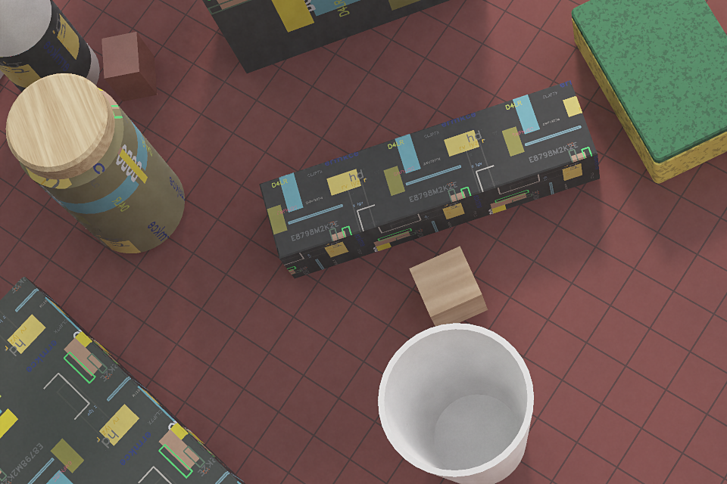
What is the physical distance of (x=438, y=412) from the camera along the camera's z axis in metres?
0.799

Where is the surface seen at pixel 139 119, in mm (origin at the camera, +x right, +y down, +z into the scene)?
(-138, -76, 902)

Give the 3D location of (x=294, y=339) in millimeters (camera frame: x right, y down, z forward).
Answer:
(-39, 56, 837)

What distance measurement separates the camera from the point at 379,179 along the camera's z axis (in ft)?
2.680

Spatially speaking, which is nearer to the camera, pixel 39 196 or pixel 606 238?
pixel 606 238

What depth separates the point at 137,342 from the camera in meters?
0.854

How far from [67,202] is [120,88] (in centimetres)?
12.6

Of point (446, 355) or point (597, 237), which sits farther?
point (597, 237)

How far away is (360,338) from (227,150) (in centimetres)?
14.7

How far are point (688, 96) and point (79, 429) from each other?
1.255 ft

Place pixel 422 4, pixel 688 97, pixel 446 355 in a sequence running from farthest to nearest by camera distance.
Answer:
pixel 422 4 > pixel 688 97 > pixel 446 355

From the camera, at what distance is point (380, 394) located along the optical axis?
2.348ft

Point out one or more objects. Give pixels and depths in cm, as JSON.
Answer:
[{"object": "box", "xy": [431, 180], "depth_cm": 81.1}, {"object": "cup", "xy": [458, 404], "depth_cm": 80.3}]

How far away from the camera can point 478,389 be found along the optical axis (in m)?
0.795

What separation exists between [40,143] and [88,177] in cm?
3.0

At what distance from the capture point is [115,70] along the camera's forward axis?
2.878 feet

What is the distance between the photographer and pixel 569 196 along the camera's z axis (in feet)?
2.736

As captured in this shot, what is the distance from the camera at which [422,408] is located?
775mm
